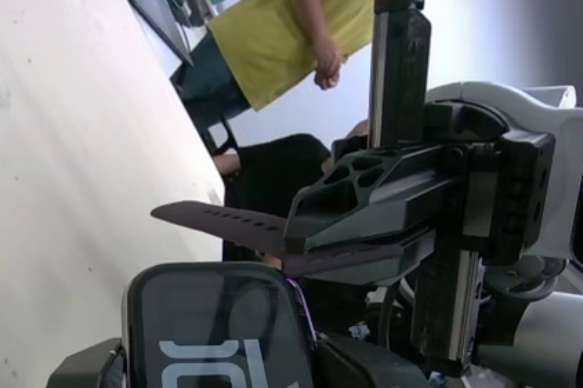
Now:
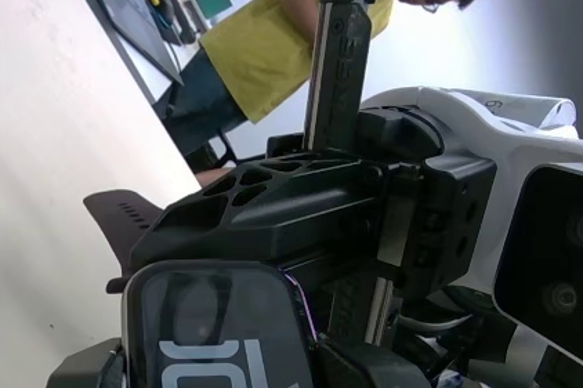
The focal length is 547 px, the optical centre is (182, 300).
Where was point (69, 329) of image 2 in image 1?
[104, 274]
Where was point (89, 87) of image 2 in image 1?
[115, 51]
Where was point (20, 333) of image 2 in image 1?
[62, 270]
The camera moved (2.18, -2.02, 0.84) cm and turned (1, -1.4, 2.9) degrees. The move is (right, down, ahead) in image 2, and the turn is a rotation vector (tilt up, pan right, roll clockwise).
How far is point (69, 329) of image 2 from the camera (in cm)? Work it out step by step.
Match in image 1: (104, 274)
Lens distortion: small
Without the rotation = (104, 274) rotated by (-1, 1.4, -2.9) degrees = (117, 287)
Disparity in x = 117 - 69 = 48 px
Pixels from centre = 117 - 182 = -65 px
Depth = (focal length · move right - pixels from centre · move ahead) / disparity = (547 · 2.18 - (-65) · 0.84) / 48 = (1192.46 - (-54.6)) / 48 = 1247.06 / 48 = 26.0 cm
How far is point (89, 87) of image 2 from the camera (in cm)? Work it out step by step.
Match in image 1: (115, 51)
Lens distortion: small
Without the rotation = (115, 51) rotated by (-1, 1.4, -2.9) degrees = (117, 66)
Disparity in x = 117 - 89 = 28 px
Pixels from centre = 117 - 182 = -65 px
Depth = (focal length · move right - pixels from centre · move ahead) / disparity = (547 · 2.18 - (-65) · 0.84) / 28 = (1192.46 - (-54.6)) / 28 = 1247.06 / 28 = 44.5 cm
